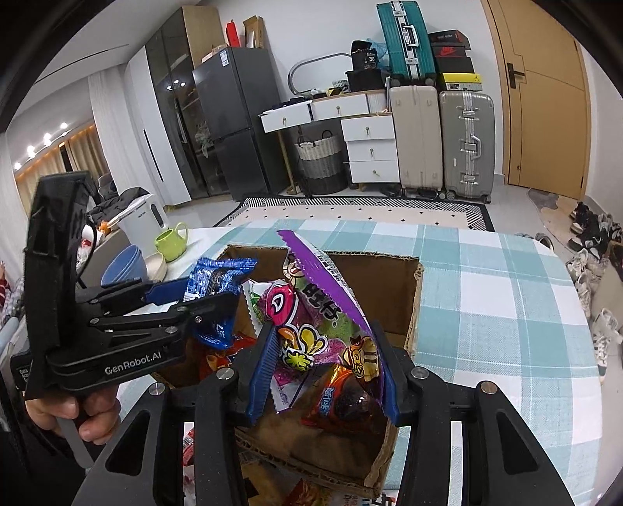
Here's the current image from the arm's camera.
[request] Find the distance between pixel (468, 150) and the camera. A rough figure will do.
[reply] 131 cm
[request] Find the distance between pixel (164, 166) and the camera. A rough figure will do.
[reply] 271 cm
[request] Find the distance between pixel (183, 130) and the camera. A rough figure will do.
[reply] 227 cm
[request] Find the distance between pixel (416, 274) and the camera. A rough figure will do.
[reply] 17 cm
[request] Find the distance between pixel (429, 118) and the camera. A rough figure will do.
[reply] 132 cm
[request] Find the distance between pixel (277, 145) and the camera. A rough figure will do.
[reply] 214 cm
